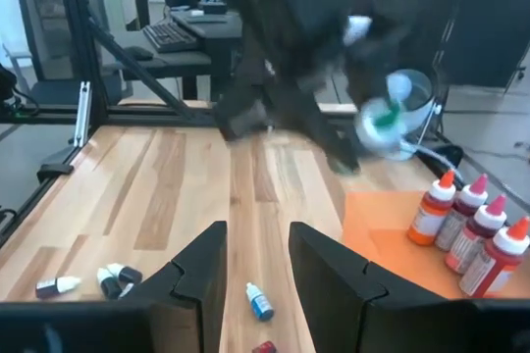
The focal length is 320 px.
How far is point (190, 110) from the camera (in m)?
0.77
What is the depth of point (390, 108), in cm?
22.6
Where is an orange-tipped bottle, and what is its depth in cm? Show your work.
Pixel: (438, 199)
Edges: (416, 243), (452, 170)
Size in pixels = sqrt((452 - 416)^2 + (243 - 170)^2) = 81 px
True size ≈ 11.5 cm
Depth = focal length * true size / size in pixels = 320 * 11.5 / 81 = 45.4 cm
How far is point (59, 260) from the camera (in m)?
0.43
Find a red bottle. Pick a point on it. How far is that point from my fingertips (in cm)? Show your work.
Where the fingertips would meet: pixel (259, 233), depth ≈ 10.9 cm
Red bottle: pixel (484, 225), depth ≈ 37.6 cm
Ahead = object depth - fingertip depth = 37.6 - 10.9 = 26.7 cm
Right of the fingertips ≈ 29.4 cm
Down from the fingertips ≈ 3.6 cm
Total distance = sqrt(ahead^2 + right^2 + down^2) = sqrt(26.7^2 + 29.4^2 + 3.6^2) = 39.9 cm
